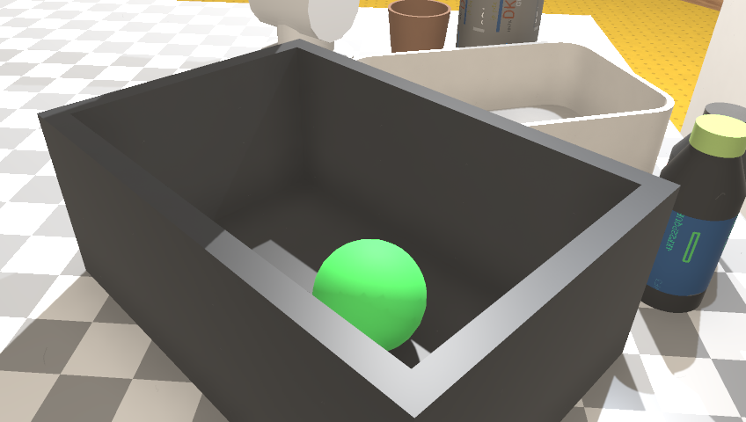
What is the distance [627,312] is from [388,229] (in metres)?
0.190

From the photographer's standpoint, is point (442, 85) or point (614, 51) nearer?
point (442, 85)

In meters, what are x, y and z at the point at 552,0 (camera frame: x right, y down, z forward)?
(1.054, -1.240, 3.643)

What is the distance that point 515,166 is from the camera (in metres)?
0.363

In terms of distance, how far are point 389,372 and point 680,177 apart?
9.88 inches

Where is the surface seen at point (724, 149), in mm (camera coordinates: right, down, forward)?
(199, -35, 351)

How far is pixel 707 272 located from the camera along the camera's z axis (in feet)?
1.283

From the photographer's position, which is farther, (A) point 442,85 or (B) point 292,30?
(B) point 292,30

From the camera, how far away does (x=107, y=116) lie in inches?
15.10

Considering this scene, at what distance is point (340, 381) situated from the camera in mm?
219

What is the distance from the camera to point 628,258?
0.296 m

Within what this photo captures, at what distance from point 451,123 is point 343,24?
0.338 m

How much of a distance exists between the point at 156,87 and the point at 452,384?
11.51 inches

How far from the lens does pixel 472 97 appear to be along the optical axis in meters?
0.644

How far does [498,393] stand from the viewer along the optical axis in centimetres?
24.1

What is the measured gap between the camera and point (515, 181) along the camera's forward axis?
36.8cm

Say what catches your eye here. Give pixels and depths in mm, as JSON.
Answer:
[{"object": "ball", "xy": [374, 290], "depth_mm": 331}]

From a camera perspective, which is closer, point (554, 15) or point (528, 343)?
point (528, 343)
